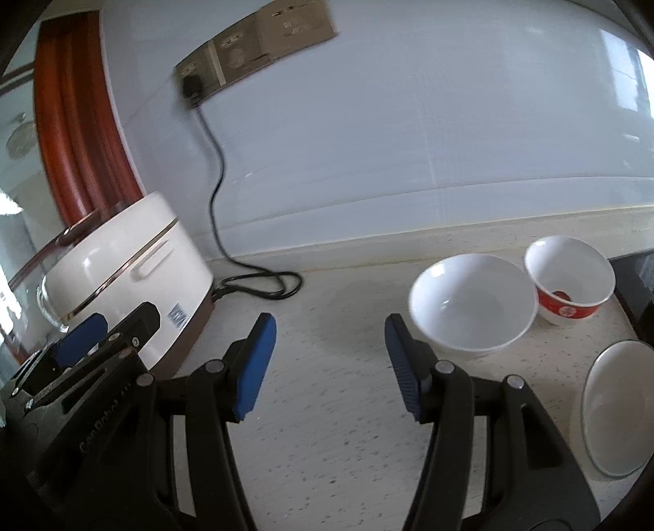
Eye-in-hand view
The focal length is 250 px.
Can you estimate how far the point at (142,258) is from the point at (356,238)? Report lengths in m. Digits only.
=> 0.279
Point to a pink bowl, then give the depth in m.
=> Not in frame
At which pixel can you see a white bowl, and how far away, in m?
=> (471,304), 0.217 m
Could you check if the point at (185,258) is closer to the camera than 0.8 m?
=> Yep
